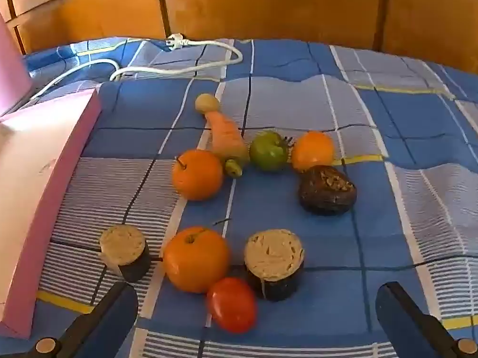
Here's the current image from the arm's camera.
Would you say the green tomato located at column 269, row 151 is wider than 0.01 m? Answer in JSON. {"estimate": true}
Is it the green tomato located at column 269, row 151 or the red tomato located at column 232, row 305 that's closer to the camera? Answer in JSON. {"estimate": "red tomato"}
